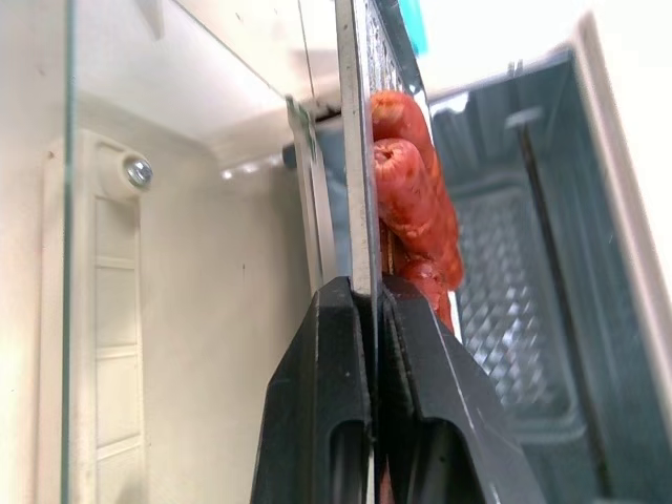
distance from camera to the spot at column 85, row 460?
15.2 cm
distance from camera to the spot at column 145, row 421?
17.8 cm
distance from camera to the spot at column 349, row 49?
8.9 cm
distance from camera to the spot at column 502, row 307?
37.0 cm
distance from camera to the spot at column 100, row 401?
16.3 cm
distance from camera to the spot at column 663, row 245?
18.7 cm
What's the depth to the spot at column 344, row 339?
6.6 cm
